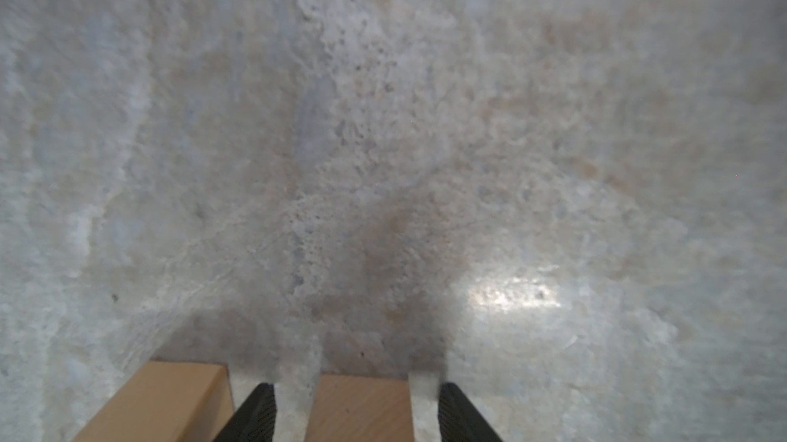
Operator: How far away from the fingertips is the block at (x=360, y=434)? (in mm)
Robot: About 15 mm straight-line.
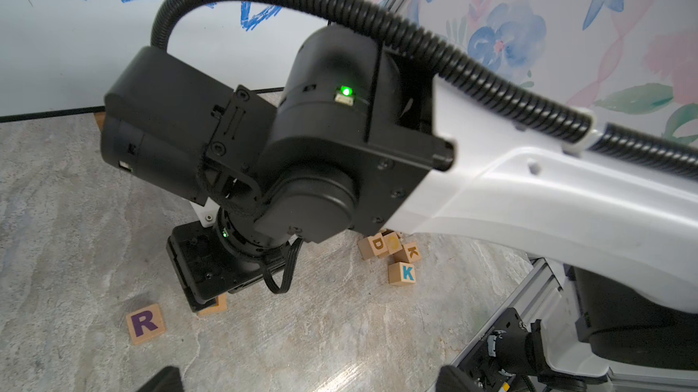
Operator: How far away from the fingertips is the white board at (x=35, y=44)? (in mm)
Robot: About 338 mm straight-line.
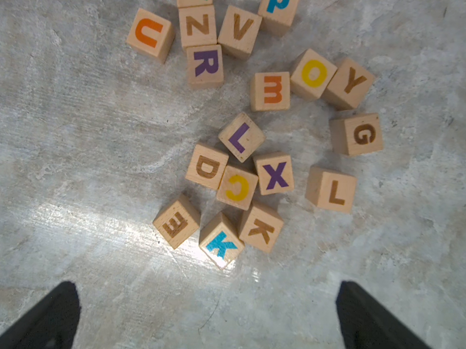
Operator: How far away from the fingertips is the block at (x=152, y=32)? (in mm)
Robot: About 195 mm straight-line.
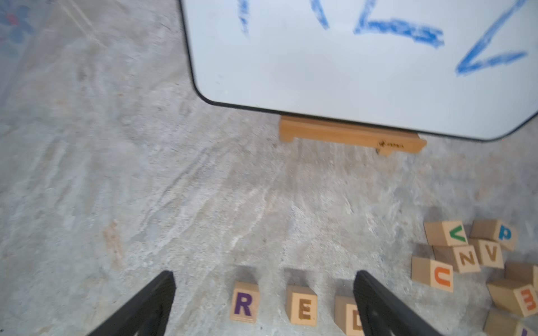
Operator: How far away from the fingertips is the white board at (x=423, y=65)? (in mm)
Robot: About 247 mm straight-line.
